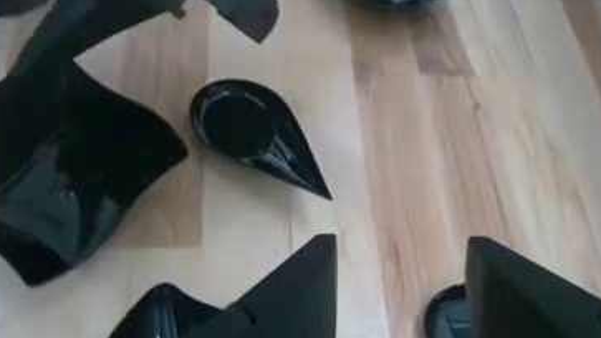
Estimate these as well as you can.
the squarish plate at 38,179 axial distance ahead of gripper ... 0.114 meters
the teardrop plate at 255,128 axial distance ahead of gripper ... 0.174 meters
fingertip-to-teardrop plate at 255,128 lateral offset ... left: 0.061 meters
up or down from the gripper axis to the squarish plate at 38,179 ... down
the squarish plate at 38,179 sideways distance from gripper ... left: 0.143 meters
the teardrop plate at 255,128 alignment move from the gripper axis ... left: 0.061 meters, down: 0.025 meters
